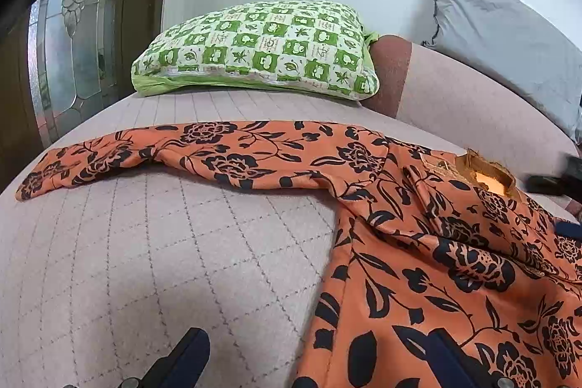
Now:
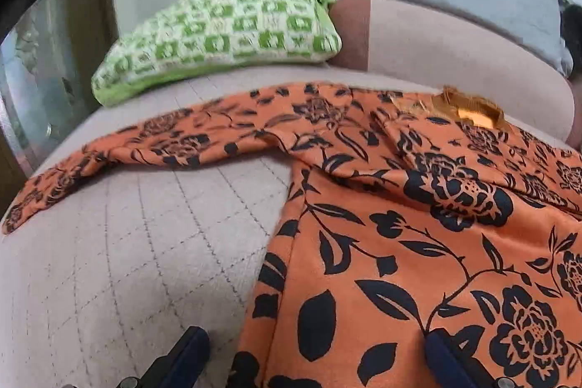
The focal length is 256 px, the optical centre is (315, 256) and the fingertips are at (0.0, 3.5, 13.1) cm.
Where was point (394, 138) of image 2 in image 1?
[423, 199]
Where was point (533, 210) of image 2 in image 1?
[530, 281]
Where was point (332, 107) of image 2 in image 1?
[371, 157]
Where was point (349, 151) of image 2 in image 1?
[389, 208]
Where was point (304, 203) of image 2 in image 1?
[351, 251]
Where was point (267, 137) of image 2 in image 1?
[321, 180]
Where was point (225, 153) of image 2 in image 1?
[279, 185]
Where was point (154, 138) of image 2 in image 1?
[198, 147]
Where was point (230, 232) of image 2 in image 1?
[283, 264]
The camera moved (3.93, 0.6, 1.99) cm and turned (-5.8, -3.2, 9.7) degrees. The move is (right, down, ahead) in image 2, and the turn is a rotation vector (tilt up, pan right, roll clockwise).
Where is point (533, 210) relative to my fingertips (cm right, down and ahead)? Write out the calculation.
Match in image 1: (530, 281)
Lens distortion: too large to triangulate
Depth by eye ≈ 13.7 cm
Right of the camera ≈ 16.2 cm
Down from the camera ≈ -3.5 cm
Offset = (right, down, depth) − fingertips = (16.2, -3.5, 13.7) − (0.0, 3.5, 13.1) = (16.2, -7.0, 0.6) cm
Between the fingers? no
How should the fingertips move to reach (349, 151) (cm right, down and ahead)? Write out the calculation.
Match in image 1: (389, 208)
Lens distortion: small
Without the rotation = (389, 208) rotated by (5.8, 3.2, -9.7) degrees = (395, 166)
Shift in x = 395 − 349 = 46 px
Pixels from centre = 395 − 315 = 80 px
Depth = (focal length × move right − pixels from centre × move ahead) ÷ shift = (256 × 3.93 − 80 × 1.99) ÷ 46 = (1006.08 − 159.2) ÷ 46 = 846.88 ÷ 46 = 18.4 cm
Right of the camera ≈ 2.6 cm
Down from the camera ≈ -8.1 cm
Offset = (right, down, depth) − fingertips = (2.6, -8.1, 18.4) − (0.0, 3.5, 13.1) = (2.6, -11.6, 5.3) cm
Between the fingers? no
